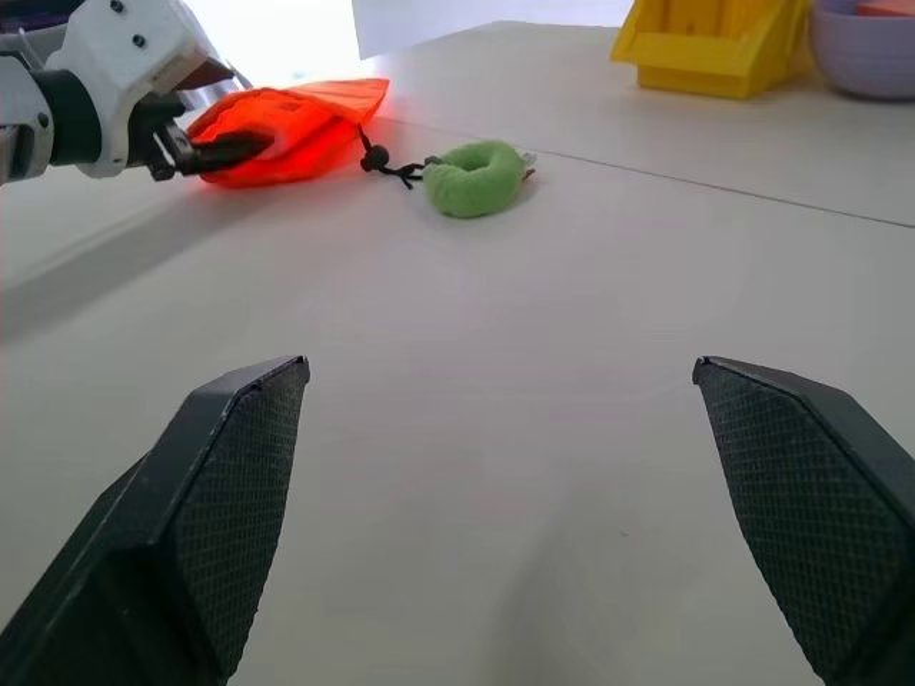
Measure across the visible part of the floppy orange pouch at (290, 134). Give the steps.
Actual size ≈ 6.4 cm
Opposite edges: (286, 90), (296, 181)
Size in pixels = √((296 - 286)² + (181 - 90)²) = 92 px
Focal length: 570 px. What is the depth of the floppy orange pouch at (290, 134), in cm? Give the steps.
Distance from the camera = focal length · actual size / size in pixels = 570 · 6.4 / 92 = 39.7 cm
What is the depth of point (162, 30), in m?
0.280
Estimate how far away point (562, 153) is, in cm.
37.2
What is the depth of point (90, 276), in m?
0.311
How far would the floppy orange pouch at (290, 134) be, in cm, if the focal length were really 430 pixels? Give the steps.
Distance from the camera = focal length · actual size / size in pixels = 430 · 6.4 / 92 = 29.9 cm
